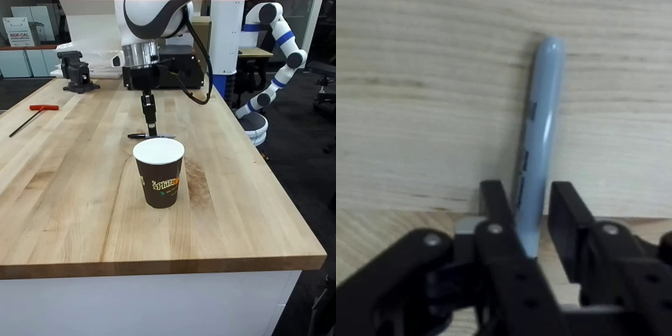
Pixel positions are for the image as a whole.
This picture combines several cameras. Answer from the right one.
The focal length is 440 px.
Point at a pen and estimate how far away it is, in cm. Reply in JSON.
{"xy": [545, 88], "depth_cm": 16.2}
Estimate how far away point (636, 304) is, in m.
0.091
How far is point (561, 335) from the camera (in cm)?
7.7
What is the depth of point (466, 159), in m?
0.172
